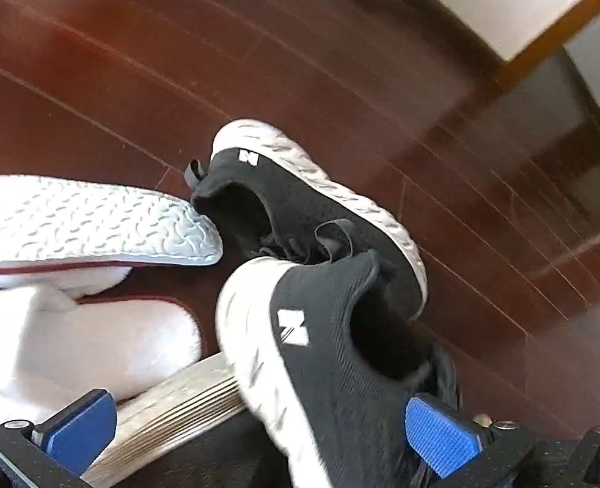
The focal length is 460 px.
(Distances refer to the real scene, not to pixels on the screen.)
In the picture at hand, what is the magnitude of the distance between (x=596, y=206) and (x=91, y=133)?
1499 millimetres

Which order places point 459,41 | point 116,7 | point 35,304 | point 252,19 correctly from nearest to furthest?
point 35,304, point 116,7, point 252,19, point 459,41

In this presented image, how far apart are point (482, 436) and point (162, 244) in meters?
0.314

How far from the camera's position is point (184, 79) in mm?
532

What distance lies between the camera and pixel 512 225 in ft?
2.686

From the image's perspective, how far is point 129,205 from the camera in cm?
37.6

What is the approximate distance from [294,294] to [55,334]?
17.7 centimetres

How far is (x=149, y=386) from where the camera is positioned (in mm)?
319

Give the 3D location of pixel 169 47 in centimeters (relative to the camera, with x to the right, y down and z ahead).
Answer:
(-16.6, -26.3, 54.6)

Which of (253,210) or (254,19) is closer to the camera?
(253,210)

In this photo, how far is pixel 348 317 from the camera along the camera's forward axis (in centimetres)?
23.1

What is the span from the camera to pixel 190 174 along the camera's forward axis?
0.413 metres

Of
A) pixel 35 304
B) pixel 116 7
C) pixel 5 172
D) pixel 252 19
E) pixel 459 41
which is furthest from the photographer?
pixel 459 41

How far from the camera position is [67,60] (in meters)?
0.451

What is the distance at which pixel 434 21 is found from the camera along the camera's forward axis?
3.750 feet

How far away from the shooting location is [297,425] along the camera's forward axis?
242mm

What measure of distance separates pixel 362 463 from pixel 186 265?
247mm

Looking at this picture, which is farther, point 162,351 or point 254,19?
point 254,19

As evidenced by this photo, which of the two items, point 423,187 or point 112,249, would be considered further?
point 423,187

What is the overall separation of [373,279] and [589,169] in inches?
66.27

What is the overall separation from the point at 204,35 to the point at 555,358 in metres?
0.773

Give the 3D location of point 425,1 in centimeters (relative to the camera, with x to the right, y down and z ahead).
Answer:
(35.6, -68.0, 111.2)

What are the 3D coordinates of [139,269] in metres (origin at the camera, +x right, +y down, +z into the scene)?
(-0.140, 0.021, 0.382)
